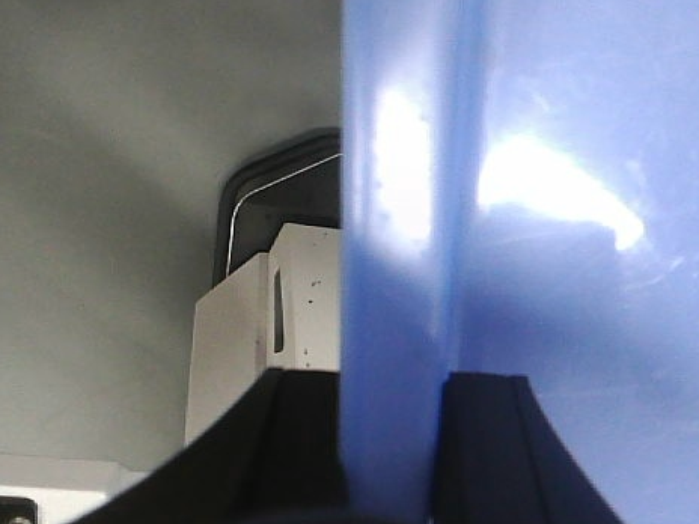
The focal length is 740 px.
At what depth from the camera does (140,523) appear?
7.3 centimetres

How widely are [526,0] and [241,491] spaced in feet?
0.29

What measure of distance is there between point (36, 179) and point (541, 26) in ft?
3.17

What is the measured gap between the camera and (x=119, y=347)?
3.553 ft

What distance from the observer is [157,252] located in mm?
1030

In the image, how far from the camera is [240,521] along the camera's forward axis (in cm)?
7.7

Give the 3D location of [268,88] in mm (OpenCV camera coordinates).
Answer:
(-109, -236, 1015)

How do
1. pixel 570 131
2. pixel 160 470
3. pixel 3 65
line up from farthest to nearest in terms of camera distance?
pixel 3 65 > pixel 570 131 > pixel 160 470

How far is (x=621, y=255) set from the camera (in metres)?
0.14

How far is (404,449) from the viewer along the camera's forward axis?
0.10 metres

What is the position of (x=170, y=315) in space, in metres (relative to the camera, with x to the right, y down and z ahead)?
(-0.253, 0.076, 1.070)

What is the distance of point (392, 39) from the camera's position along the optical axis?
0.299ft

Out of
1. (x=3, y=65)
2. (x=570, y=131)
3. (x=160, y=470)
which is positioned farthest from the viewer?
(x=3, y=65)

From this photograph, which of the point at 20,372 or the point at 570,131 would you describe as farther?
the point at 20,372

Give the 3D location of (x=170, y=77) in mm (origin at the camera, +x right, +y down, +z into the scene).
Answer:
(-230, -238, 974)

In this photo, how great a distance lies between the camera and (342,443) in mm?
96

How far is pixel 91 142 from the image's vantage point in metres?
0.97

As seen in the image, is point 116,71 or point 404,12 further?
point 116,71

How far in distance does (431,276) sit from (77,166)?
0.97m

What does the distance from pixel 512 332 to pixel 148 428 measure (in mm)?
1026

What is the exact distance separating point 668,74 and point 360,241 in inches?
2.55

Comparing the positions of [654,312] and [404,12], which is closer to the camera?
[404,12]
